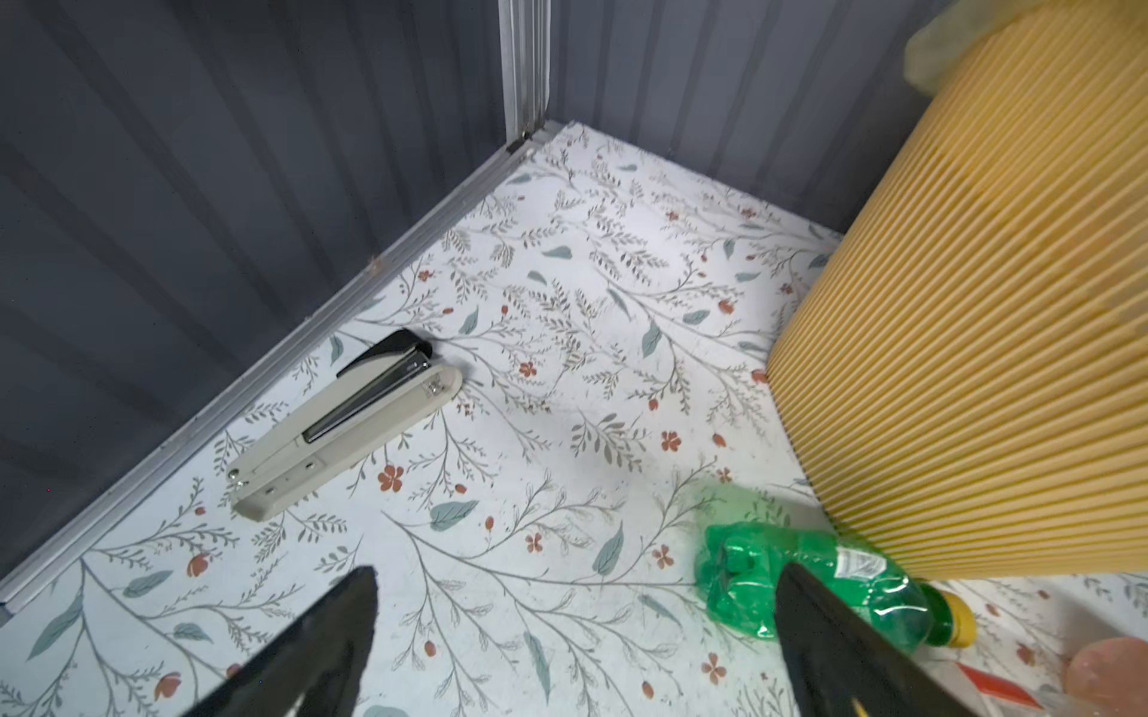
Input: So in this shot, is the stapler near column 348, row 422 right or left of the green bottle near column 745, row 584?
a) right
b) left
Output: b
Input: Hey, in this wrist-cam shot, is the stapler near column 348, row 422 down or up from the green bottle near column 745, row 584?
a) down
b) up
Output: b
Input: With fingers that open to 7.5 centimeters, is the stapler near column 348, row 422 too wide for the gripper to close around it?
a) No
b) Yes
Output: a
